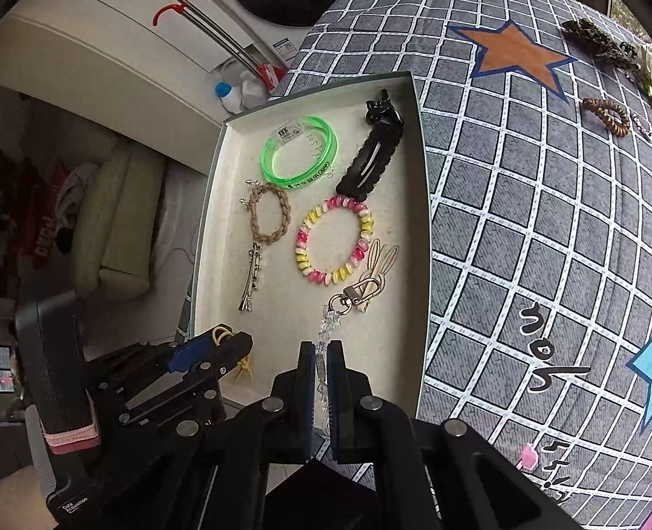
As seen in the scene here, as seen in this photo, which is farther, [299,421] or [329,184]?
[329,184]

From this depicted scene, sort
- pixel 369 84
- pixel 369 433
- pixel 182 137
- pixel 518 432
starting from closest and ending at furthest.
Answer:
pixel 369 433
pixel 518 432
pixel 369 84
pixel 182 137

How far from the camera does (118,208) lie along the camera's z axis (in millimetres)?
862

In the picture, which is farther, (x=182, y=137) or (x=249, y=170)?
(x=182, y=137)

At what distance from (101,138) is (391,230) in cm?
122.5

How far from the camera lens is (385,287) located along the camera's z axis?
7.96 inches

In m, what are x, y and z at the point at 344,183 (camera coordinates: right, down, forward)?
(0.015, -0.066, 0.217)

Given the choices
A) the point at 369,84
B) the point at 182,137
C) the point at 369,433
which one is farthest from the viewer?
the point at 182,137

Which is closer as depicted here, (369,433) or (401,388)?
(369,433)

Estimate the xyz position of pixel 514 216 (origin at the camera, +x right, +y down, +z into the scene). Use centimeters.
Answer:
(14.4, -3.9, 17.2)

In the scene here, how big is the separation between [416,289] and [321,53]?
12.05 inches

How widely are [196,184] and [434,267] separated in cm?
129.9

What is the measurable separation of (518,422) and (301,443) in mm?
187

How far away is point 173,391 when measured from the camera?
124 millimetres

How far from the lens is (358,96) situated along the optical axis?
0.747 feet

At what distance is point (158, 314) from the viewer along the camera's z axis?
1186mm

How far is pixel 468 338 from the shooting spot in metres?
0.175

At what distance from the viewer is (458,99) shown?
7.89 inches

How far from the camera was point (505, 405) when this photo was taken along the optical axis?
0.152m

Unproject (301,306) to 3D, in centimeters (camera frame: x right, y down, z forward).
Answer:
(-2.0, 3.5, 22.8)

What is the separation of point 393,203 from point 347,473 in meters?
0.234

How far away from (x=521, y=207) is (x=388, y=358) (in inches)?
6.19

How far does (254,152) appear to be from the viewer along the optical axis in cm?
28.7
